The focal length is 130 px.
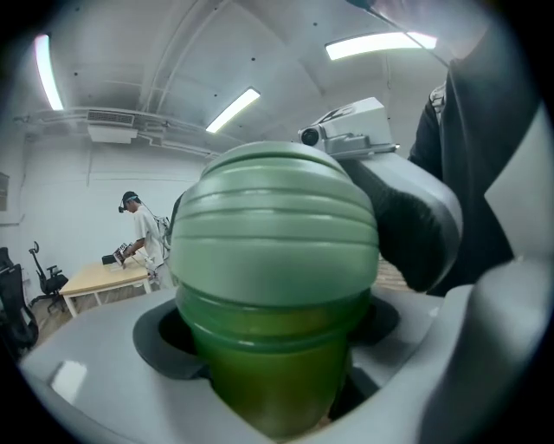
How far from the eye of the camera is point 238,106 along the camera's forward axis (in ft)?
4.930

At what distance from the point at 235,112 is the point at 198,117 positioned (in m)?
1.681

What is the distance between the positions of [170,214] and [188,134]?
1980 millimetres

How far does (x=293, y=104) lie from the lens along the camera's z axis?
2.464m

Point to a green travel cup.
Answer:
[268,372]

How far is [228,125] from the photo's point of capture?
3.006 metres

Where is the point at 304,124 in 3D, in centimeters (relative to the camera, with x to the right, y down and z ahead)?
(87.9, -275.3, 326.3)

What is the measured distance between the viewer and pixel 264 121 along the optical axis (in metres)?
3.074

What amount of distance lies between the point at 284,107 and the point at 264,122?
75.8cm

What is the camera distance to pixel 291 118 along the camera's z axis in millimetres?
2983

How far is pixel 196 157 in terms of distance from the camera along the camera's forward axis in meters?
2.952

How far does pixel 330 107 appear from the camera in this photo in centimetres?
251.9

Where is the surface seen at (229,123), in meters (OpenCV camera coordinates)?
(-1.182, -2.551, 2.935)

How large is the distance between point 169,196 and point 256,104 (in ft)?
9.560

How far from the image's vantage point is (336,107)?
2.489 meters
